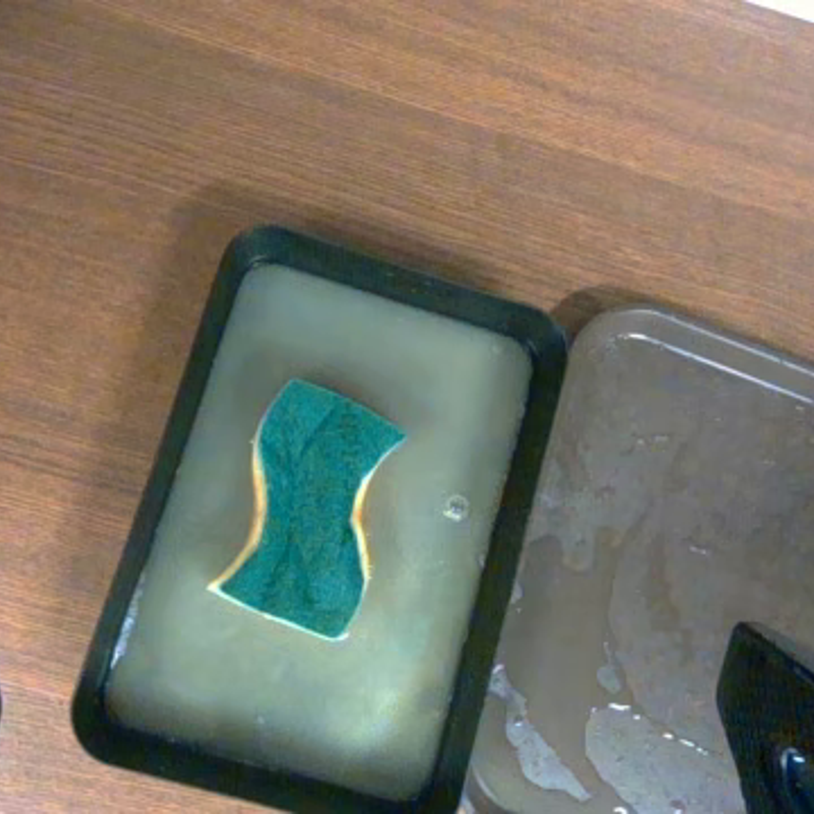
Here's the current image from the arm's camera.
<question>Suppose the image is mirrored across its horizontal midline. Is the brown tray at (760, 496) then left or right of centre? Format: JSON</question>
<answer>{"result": "right"}</answer>
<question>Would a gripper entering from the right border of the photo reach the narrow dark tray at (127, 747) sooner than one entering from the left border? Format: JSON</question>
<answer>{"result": "no"}</answer>
